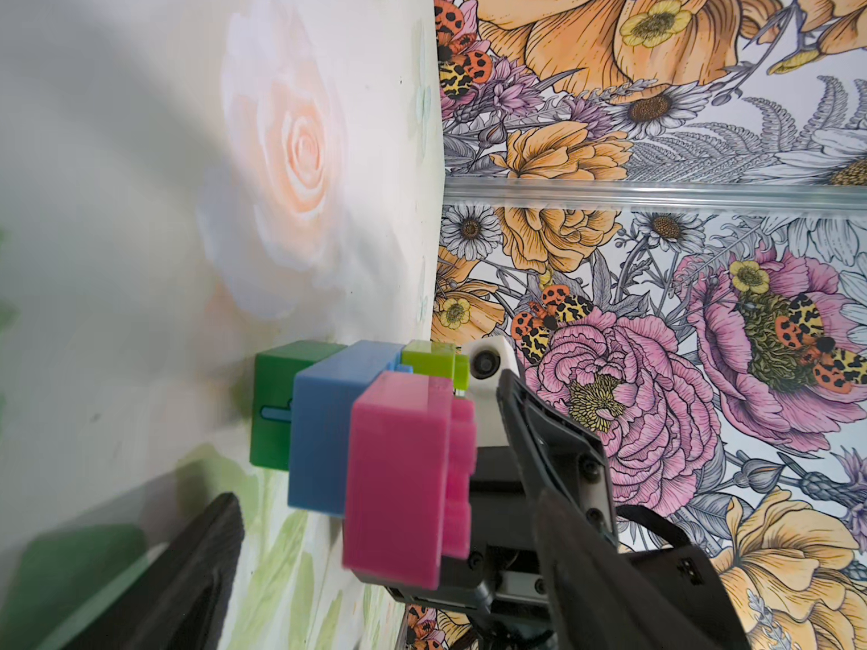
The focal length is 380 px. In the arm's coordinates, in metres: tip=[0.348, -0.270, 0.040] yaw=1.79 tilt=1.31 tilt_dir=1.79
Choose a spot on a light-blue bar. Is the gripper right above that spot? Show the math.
Light-blue bar: at (325, 435)
Where the gripper would land: (262, 481)
Offset right in the image ~ -0.002 m
Offset up in the image ~ 0.024 m
Image right, in the arm's axes = (cos(yaw), sin(yaw)) = (cos(1.79), sin(1.79)) = (-0.217, 0.976)
Image up, in the arm's axes = (-sin(yaw), cos(yaw)) = (-0.976, -0.217)
Move = offset right * image right + offset up * image up = -0.002 * (-0.217, 0.976) + 0.024 * (-0.976, -0.217) = (-0.023, -0.007) m
Target = tip + move = (0.348, -0.270) + (-0.023, -0.007) = (0.325, -0.277) m
Length of the move = sqrt((-0.023)**2 + (-0.007)**2) = 0.024 m
Lined up (within 0.02 m)? 0.024 >= 0.02, so no
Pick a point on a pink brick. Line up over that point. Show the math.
Pink brick: at (401, 476)
Where the gripper would land: (262, 481)
Offset right in the image ~ -0.010 m (as if seen from straight overhead; perspective puts the point's pixel right of the landing spot)
Offset up in the image ~ 0.027 m
Image right, in the arm's axes = (cos(yaw), sin(yaw)) = (cos(1.79), sin(1.79)) = (-0.217, 0.976)
Image up, in the arm's axes = (-sin(yaw), cos(yaw)) = (-0.976, -0.217)
Move = offset right * image right + offset up * image up = -0.010 * (-0.217, 0.976) + 0.027 * (-0.976, -0.217) = (-0.024, -0.016) m
Target = tip + move = (0.348, -0.270) + (-0.024, -0.016) = (0.324, -0.286) m
Length of the move = sqrt((-0.024)**2 + (-0.016)**2) = 0.029 m
Lined up already (within 0.02 m)? 0.029 >= 0.02, so no
